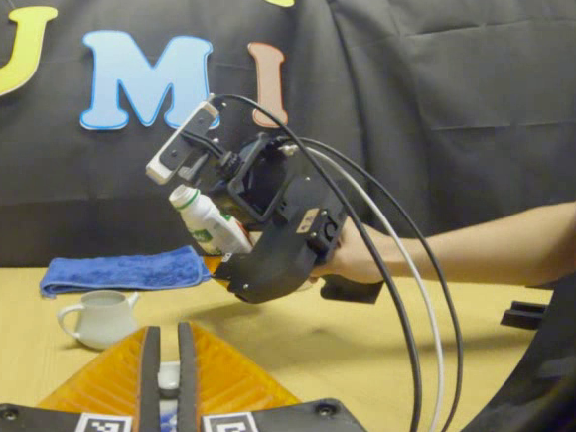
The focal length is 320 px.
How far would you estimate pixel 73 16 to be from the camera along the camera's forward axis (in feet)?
1.874

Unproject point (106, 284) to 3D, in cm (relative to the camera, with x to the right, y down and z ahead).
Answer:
(-34.0, 16.3, 53.3)

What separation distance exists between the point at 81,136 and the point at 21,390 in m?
0.666

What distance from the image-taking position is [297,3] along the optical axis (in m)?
1.089

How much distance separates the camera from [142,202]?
0.739m

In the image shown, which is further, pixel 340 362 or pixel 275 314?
pixel 275 314

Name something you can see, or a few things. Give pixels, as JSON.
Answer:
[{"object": "lid", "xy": [169, 378]}]

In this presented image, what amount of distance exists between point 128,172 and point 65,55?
16.35 inches

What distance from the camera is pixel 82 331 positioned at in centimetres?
32.7

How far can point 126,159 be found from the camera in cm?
70.2

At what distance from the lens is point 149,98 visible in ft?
2.375

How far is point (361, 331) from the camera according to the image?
45.5 cm

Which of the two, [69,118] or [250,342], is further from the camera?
[69,118]

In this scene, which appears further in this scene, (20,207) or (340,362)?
(20,207)

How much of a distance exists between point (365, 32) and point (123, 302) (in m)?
1.271

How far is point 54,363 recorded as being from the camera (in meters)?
0.269

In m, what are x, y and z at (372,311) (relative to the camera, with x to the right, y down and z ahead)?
(0.160, 0.183, 0.524)

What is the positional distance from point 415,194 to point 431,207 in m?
0.073
